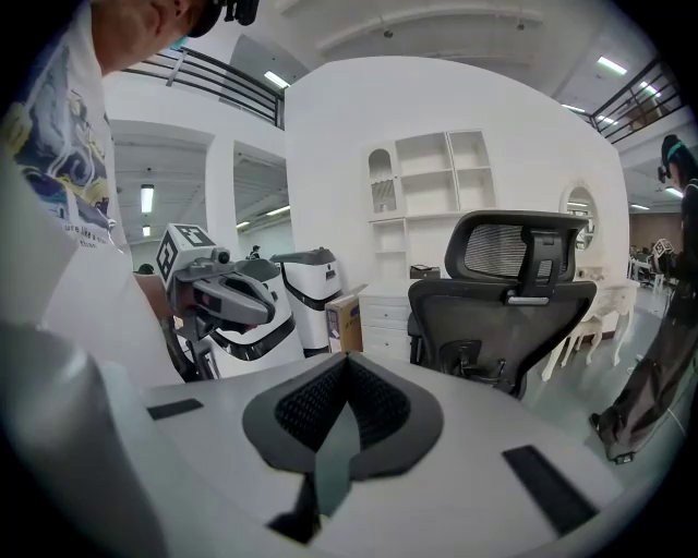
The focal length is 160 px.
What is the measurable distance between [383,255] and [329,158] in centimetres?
117.9

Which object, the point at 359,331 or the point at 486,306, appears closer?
the point at 486,306

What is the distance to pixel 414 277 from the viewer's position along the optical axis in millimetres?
1245

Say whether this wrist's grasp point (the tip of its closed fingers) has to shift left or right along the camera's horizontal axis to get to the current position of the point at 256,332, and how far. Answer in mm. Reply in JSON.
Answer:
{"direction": "left", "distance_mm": 453}

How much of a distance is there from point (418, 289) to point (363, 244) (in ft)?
3.956

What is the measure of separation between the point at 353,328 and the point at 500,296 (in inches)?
40.55

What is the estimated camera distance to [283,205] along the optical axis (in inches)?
150.48

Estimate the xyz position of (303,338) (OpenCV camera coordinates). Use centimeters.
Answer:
(-37.7, 51.1, 127.0)

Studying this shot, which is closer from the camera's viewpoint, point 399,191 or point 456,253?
point 456,253

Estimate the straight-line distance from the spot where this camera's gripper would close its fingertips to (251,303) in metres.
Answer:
0.122

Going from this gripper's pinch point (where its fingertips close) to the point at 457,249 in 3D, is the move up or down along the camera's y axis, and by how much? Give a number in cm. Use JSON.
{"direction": "up", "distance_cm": 11.3}

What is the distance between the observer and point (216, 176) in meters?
1.095

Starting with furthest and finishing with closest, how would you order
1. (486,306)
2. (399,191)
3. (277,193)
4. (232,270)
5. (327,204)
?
(277,193)
(327,204)
(399,191)
(486,306)
(232,270)

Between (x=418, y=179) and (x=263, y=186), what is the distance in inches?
121.63

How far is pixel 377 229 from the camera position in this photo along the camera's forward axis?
1.335m

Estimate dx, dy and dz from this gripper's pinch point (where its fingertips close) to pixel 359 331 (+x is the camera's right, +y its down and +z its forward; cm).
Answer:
(8.0, 38.4, 113.9)

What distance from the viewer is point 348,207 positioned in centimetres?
153.8

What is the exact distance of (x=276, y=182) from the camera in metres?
2.846

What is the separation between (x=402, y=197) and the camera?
1.112 metres

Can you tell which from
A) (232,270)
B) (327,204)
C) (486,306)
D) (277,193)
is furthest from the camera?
(277,193)

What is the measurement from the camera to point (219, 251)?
0.195 meters

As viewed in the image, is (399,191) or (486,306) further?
(399,191)

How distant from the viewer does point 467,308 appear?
338 millimetres

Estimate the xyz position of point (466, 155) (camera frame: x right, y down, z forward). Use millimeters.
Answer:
(949, -987, 998)

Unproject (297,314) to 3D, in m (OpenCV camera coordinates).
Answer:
(-0.418, 0.305, 1.251)

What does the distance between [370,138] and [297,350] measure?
1896 mm

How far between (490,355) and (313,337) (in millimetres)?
1143
